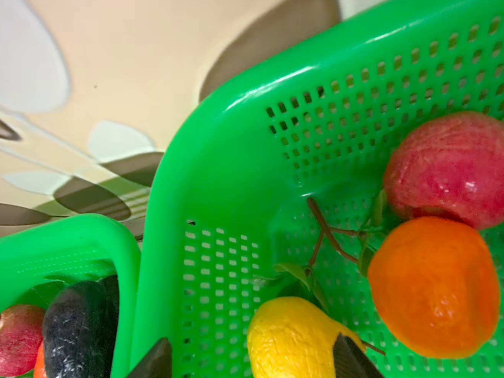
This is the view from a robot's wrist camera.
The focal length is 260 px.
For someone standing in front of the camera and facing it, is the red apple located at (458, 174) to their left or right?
left
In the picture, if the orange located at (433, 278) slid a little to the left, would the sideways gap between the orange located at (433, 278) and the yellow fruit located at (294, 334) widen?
no
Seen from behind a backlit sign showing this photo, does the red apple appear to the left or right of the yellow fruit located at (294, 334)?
left
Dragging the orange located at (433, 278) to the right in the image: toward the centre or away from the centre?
away from the centre
